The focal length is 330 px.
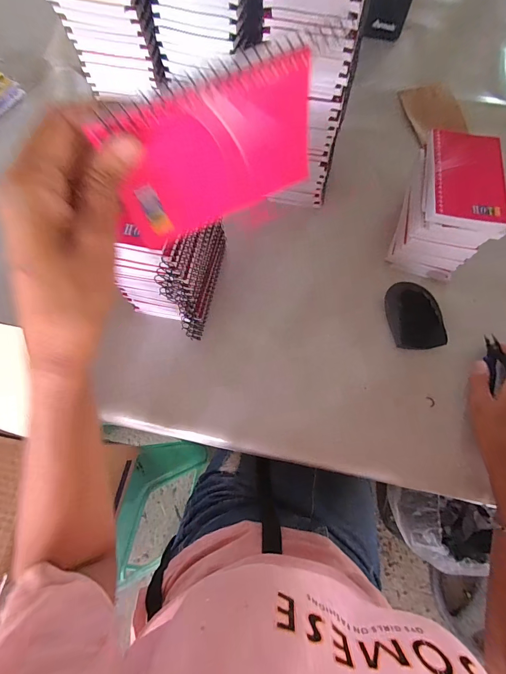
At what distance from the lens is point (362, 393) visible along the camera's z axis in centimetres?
40.7

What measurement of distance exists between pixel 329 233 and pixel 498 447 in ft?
1.105

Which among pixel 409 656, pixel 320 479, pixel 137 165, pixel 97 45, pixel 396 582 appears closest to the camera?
pixel 137 165

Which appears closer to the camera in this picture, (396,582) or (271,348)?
(271,348)

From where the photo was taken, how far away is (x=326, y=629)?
0.233 meters

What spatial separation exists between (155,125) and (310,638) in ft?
1.078

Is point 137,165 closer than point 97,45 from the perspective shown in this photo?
Yes

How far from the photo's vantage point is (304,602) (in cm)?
24.5

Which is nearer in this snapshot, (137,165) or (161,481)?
(137,165)

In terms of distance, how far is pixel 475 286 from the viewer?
45.7 cm

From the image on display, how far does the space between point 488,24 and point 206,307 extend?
0.752 metres

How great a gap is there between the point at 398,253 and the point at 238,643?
435 mm

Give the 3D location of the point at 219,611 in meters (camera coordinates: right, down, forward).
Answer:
(-0.023, 0.189, 0.228)

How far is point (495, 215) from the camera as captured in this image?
0.359 metres

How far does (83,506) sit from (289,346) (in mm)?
277

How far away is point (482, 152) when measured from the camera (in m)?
0.387

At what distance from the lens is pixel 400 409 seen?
403mm

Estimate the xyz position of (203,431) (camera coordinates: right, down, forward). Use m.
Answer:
(-0.058, 0.113, 0.394)

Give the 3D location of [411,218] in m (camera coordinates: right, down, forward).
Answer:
(0.203, -0.152, 0.425)

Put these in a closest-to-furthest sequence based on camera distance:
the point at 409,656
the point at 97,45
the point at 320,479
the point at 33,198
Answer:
the point at 33,198, the point at 409,656, the point at 97,45, the point at 320,479

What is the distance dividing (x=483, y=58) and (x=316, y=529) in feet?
2.756

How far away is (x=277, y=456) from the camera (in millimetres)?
395

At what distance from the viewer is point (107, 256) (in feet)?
0.595
